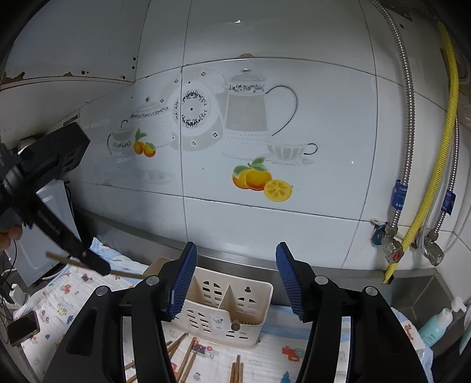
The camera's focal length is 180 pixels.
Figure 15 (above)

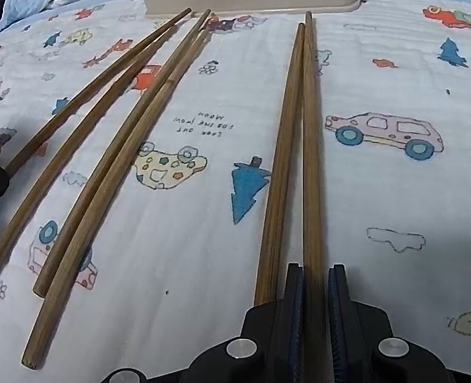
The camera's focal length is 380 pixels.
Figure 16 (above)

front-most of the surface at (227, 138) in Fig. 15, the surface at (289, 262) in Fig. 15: the surface at (289, 262) in Fig. 15
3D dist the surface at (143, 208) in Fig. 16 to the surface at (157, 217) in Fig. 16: 0.010m
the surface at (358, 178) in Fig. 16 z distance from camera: 0.151m
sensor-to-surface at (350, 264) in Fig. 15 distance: 0.296m
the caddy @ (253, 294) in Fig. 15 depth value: 0.259m
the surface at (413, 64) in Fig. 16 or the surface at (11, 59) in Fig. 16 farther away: the surface at (11, 59) in Fig. 16
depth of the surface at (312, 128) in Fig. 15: 0.239m
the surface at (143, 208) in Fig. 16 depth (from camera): 0.169m
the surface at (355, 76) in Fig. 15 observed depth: 0.183m
